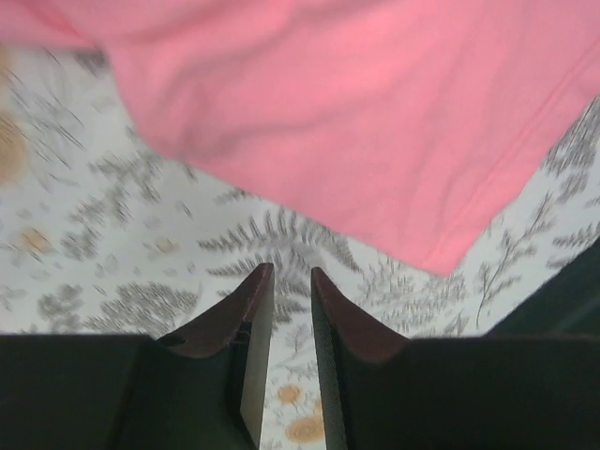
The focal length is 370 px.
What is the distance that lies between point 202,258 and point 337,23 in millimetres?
137

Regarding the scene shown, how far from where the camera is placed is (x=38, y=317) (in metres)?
0.214

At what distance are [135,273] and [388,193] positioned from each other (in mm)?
150

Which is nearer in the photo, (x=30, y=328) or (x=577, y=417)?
(x=577, y=417)

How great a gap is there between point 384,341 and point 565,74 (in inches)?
7.58

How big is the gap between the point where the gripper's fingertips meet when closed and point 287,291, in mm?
85

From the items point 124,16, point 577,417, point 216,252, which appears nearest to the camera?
point 577,417

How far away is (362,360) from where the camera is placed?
0.139 feet

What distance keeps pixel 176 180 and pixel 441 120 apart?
0.453 ft

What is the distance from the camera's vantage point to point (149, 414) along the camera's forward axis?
33 mm

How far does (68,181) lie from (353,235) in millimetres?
153

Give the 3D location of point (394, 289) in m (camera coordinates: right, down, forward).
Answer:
(0.067, 0.040, 0.244)

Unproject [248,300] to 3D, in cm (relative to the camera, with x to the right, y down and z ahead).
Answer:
(-1.2, 2.0, 10.3)

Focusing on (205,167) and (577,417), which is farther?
(205,167)

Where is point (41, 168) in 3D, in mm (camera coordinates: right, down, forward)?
(-118, -28, 171)

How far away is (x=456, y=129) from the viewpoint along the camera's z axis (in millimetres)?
192

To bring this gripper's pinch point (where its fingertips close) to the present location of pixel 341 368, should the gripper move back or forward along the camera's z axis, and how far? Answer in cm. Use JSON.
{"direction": "back", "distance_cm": 10.2}

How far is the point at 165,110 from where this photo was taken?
16.6 cm

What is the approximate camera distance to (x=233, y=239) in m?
0.206

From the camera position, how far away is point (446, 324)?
0.889 ft

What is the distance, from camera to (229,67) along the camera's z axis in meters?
0.161

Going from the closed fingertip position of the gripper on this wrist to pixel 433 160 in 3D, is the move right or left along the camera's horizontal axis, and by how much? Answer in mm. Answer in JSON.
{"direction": "right", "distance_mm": 78}

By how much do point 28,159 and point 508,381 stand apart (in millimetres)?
202

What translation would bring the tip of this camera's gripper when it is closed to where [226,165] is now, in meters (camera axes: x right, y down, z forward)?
(-0.032, -0.049, 0.035)

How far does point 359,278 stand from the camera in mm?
235

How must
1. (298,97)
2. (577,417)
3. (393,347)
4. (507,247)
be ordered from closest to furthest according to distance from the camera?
(577,417) → (393,347) → (298,97) → (507,247)

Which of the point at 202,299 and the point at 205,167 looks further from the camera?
the point at 202,299
